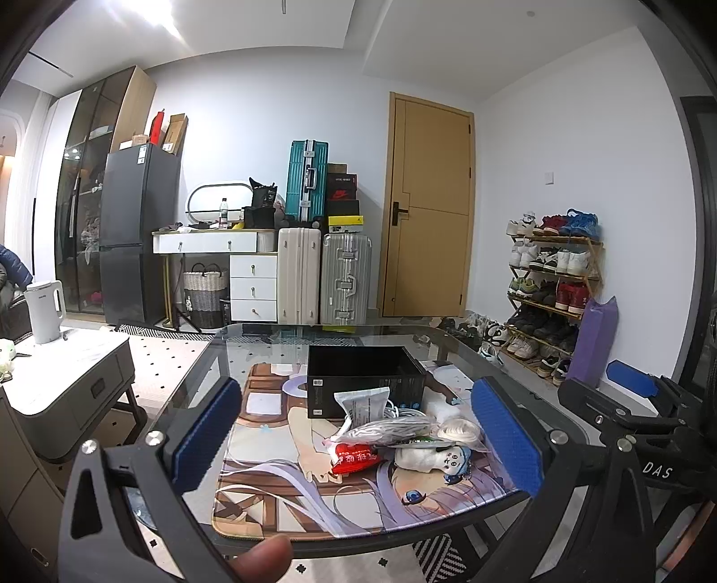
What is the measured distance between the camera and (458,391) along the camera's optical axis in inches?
19.05

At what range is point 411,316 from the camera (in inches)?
104.76

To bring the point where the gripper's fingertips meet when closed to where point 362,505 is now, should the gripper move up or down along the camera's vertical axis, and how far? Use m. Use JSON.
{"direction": "down", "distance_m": 0.181}

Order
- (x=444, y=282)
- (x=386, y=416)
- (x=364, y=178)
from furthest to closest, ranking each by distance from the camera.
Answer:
(x=444, y=282)
(x=364, y=178)
(x=386, y=416)

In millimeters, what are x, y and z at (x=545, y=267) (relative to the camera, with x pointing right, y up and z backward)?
(1139, 193, -1375)

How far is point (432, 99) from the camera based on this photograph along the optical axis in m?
2.210

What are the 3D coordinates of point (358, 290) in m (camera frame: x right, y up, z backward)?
(0.009, 0.059, -1.959)

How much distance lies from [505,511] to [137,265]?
233.5 centimetres

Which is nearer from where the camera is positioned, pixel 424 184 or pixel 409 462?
pixel 409 462

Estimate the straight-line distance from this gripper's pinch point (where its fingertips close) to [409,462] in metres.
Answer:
0.224

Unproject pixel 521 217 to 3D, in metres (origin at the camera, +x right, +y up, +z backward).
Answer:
(1.358, 0.676, -1.914)

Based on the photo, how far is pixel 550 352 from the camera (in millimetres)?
1531

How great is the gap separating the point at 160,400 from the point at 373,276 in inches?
78.51

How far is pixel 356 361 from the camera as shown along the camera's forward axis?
50.4cm

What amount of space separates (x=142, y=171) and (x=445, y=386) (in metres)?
2.304

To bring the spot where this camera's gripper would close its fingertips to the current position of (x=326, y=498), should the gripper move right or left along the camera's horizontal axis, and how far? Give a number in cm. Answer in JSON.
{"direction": "left", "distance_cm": 3.2}

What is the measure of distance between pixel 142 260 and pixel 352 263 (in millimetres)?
1618

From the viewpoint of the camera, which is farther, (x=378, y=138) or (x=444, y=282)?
(x=444, y=282)

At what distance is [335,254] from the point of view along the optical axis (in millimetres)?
1886

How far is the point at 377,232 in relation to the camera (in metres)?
2.424

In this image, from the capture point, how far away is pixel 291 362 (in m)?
0.592

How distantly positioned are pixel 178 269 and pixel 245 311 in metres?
0.824

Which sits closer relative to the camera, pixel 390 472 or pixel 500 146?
pixel 390 472

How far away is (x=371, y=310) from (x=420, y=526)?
237.6 centimetres

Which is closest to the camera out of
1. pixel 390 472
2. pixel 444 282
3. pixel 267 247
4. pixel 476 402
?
pixel 476 402

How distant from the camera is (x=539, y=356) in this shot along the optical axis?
5.358ft

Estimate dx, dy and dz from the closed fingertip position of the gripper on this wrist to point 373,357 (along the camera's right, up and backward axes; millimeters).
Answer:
(32, -74, -380)
